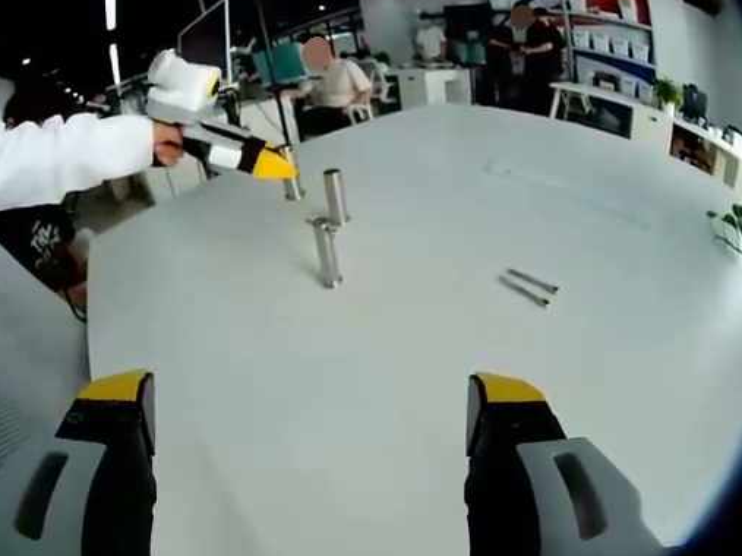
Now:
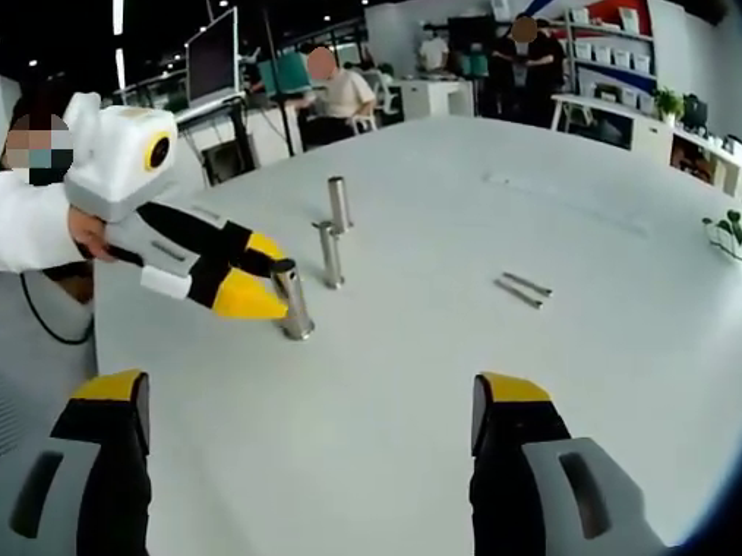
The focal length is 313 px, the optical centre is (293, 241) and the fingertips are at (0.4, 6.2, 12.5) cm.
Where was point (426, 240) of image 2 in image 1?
[426, 235]
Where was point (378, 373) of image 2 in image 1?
[378, 377]
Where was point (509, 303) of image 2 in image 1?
[514, 301]
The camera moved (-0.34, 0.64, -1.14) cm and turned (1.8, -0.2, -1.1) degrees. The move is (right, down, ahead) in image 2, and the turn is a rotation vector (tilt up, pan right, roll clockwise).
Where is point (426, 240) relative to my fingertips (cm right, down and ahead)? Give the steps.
In image 1: (426, 235)
Lens distortion: small
With the camera's turn undone = (426, 235) rotated by (-1.8, 0.2, 1.1) degrees = (427, 247)
Shift in y = 247 - 240 = 7 px, too small to triangulate
Estimated depth: about 31.8 cm
Right of the camera: about 14.4 cm
Down from the camera: about -0.1 cm
From the fingertips = (right, down, depth) - fingertips = (14.4, -0.1, 31.8) - (0.4, 6.2, 12.5) = (14.0, -6.3, 19.3) cm
Would the fingertips close on that exact spot? no
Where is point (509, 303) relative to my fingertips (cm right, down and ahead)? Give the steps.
In image 1: (514, 301)
Lens distortion: noticeable, but triangulation still works here
With the camera's turn undone = (514, 301) rotated by (-1.8, 0.2, 1.1) degrees = (516, 316)
Shift in y = 316 - 303 = 13 px
Pixels from centre = 316 - 241 = 75 px
Depth = (focal length * move down - pixels from centre * move ahead) / shift = (313 * 0.64 - 75 * (-1.14)) / 13 = (200.32 - (-85.5)) / 13 = 285.82 / 13 = 22.0 cm
Right of the camera: about 18.7 cm
Down from the camera: about 5.4 cm
From the fingertips = (right, down, depth) - fingertips = (18.7, 5.4, 22.0) - (0.4, 6.2, 12.5) = (18.3, -0.8, 9.5) cm
Would the fingertips close on that exact spot? no
